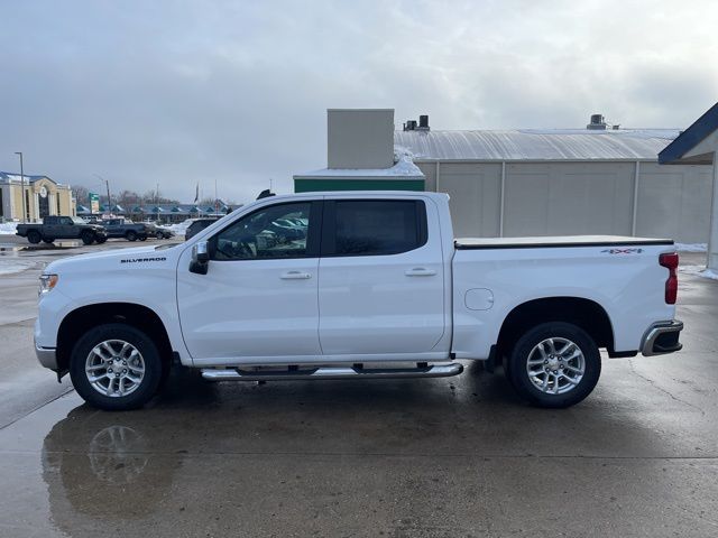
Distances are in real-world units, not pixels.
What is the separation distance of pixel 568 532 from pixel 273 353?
9.11ft

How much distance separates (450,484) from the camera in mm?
3773

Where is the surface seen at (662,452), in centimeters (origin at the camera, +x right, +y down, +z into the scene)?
(230, 139, 425)

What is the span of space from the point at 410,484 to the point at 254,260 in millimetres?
2334

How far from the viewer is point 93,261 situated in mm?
5086

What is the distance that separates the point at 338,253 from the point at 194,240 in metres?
1.30

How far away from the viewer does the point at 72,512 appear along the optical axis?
346 cm

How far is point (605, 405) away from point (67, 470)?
4.64m

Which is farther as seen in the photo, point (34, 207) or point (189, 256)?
point (34, 207)

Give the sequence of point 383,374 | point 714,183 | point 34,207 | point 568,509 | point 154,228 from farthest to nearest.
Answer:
point 34,207 → point 154,228 → point 714,183 → point 383,374 → point 568,509

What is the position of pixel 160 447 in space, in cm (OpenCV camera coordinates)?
(-156, 141, 441)

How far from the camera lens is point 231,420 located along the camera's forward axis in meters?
5.00

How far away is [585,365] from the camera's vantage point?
16.8ft

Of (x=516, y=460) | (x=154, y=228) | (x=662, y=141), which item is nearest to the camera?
(x=516, y=460)

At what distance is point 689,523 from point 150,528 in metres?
3.13

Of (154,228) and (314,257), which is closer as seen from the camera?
(314,257)

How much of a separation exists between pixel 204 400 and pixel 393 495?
262 centimetres

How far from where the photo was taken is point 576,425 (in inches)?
190

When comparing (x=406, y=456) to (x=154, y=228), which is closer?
(x=406, y=456)

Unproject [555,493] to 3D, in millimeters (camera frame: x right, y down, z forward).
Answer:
(1275, 1456, 3621)

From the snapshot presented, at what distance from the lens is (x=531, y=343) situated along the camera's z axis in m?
5.10

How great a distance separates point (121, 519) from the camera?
3.38 meters

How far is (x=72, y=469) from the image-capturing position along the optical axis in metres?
4.05
